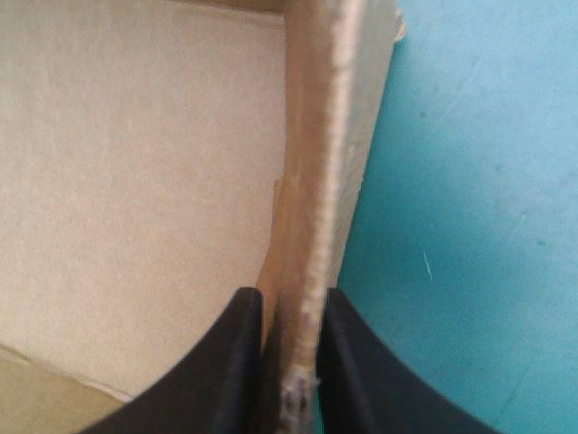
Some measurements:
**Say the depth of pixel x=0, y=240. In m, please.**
0.220 m.

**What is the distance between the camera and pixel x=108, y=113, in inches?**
7.7 in.

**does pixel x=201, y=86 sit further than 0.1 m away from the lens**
Yes.

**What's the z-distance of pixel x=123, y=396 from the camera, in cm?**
22.1 cm.

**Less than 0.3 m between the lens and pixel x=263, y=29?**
Yes.

